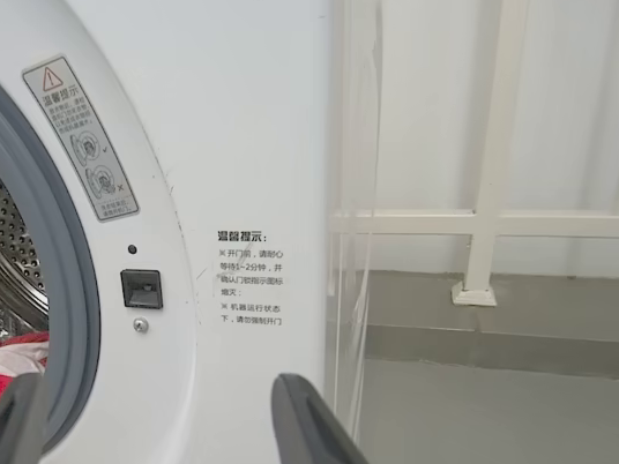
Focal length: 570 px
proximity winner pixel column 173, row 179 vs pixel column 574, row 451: Pixel column 173, row 179.
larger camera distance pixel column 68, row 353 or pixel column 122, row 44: Pixel column 68, row 353.
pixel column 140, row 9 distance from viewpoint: 0.22 m.
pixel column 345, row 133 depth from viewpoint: 0.26 m.
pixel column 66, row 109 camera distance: 0.26 m.
